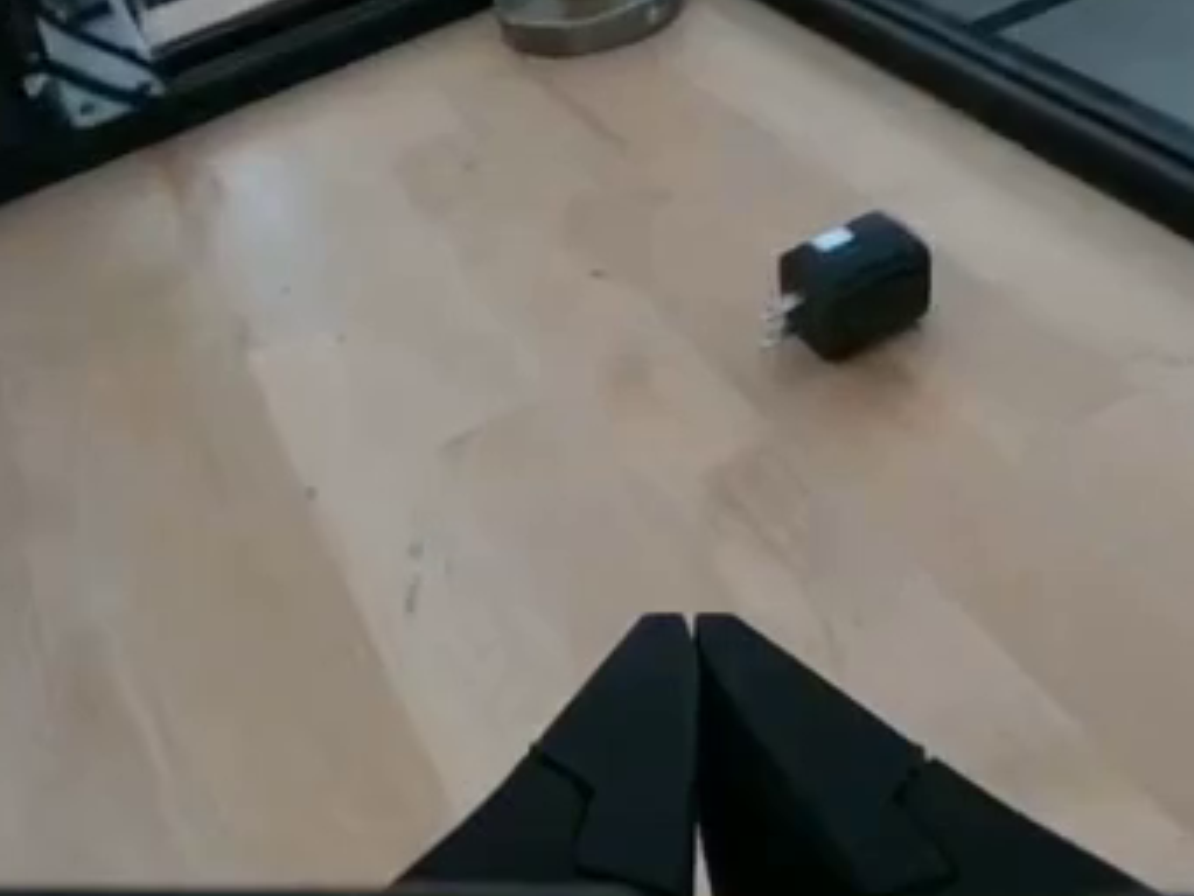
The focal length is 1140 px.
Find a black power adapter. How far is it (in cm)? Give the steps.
Position in the image: (856, 271)
Opposite edges: (769, 327), (925, 249)
Apparent span = √((925 - 769)² + (327 - 249)²) = 174 px
Physical span ≈ 5.6 cm
Depth = focal length · physical span / apparent span = 1140 · 5.6 / 174 = 36.7 cm
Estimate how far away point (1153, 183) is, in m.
0.388
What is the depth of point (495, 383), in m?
0.400
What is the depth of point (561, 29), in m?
0.557
